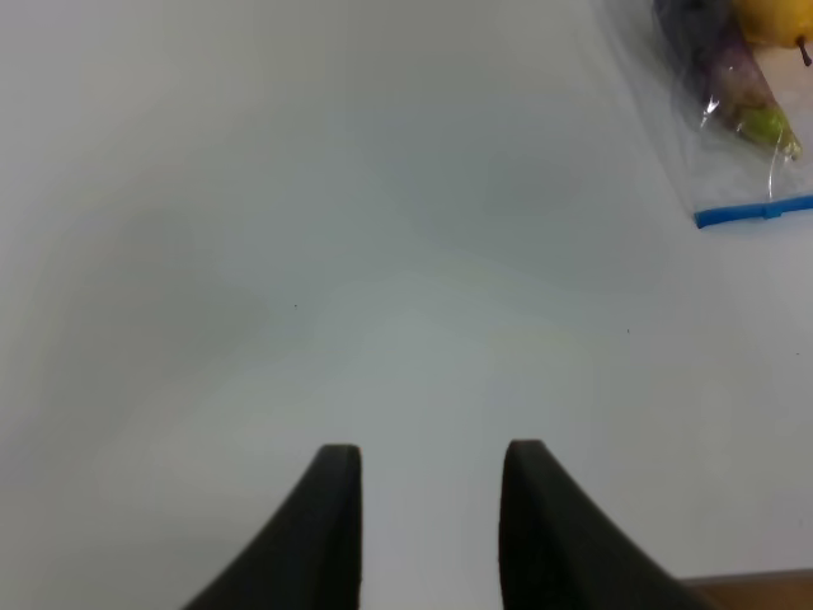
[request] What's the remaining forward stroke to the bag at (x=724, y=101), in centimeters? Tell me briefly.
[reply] Around 38.3 cm to go.
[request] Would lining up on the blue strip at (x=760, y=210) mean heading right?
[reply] yes
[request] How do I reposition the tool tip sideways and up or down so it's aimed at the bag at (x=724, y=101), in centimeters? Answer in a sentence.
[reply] It needs 18.8 cm right and 0.7 cm up.
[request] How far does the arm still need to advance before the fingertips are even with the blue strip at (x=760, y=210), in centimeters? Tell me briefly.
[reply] 31.8 cm more.
